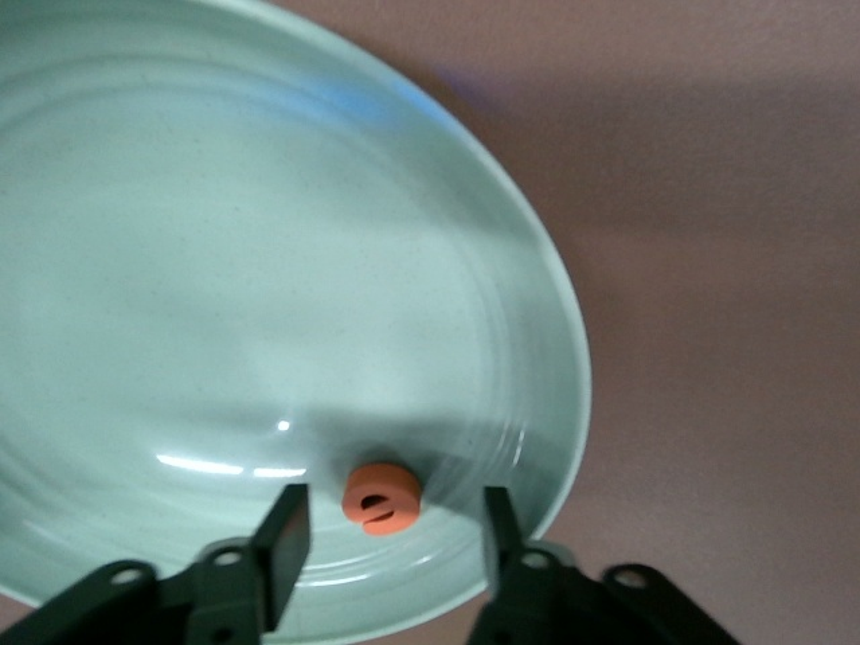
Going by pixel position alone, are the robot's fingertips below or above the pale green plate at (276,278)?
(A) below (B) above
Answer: A
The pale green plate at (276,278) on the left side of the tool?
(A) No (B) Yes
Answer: B
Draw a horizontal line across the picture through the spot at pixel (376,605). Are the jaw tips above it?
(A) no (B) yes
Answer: B
